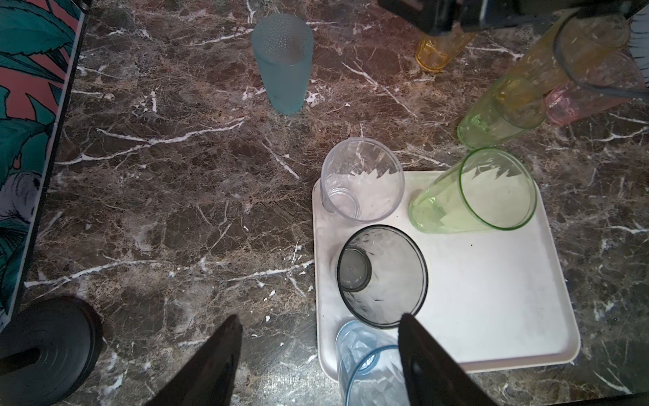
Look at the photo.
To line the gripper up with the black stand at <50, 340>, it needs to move 321 millimeters left.
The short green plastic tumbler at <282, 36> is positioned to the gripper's left.
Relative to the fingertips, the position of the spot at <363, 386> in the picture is lower.
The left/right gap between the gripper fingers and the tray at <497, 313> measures 264 millimeters right.
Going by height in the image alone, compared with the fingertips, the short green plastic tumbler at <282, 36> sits higher.
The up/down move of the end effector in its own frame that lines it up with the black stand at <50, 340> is 179 millimeters down.
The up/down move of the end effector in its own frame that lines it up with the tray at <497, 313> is 208 millimeters down.
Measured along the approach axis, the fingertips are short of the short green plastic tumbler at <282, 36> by 291 millimeters.
